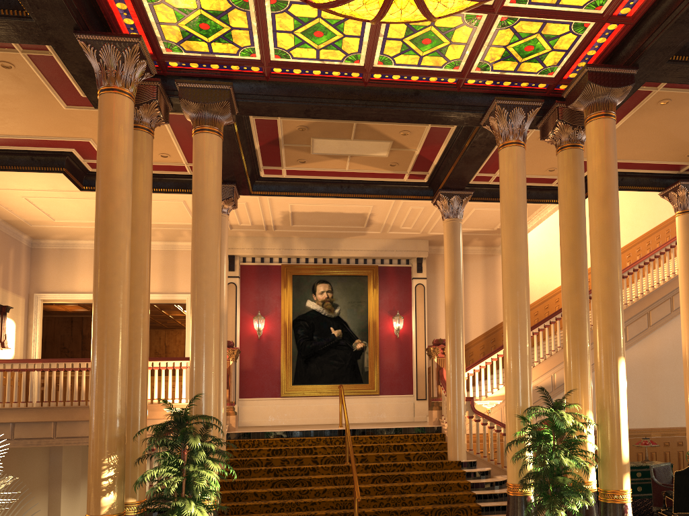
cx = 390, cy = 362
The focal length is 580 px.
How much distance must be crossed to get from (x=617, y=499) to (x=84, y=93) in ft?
26.6

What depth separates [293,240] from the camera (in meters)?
14.9

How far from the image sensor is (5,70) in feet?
23.7

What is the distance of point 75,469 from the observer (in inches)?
656

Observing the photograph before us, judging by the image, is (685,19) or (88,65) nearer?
(685,19)

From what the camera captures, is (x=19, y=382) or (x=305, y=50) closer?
(x=305, y=50)

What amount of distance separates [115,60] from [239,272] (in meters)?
8.97

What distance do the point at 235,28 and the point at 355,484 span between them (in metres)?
6.00

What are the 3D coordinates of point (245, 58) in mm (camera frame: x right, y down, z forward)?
(-1809, -3672, 7073)

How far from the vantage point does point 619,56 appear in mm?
7077

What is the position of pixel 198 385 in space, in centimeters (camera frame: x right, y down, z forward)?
(-226, 27, 689)

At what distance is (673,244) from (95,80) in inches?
453

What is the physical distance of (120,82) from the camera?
6.21 metres

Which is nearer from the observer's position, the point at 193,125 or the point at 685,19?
the point at 685,19

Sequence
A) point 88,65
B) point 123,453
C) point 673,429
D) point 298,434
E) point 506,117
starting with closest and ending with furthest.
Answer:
point 123,453, point 88,65, point 506,117, point 298,434, point 673,429

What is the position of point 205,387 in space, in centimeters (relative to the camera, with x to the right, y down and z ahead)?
(-218, 30, 690)

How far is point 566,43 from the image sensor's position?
6.93m

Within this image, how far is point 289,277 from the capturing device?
15.2 m

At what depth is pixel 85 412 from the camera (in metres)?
10.9

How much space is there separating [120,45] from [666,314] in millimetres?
11370

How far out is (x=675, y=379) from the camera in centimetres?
1276

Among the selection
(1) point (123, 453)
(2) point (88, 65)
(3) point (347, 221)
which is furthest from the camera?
(3) point (347, 221)

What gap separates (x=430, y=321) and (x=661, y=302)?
5.78 m
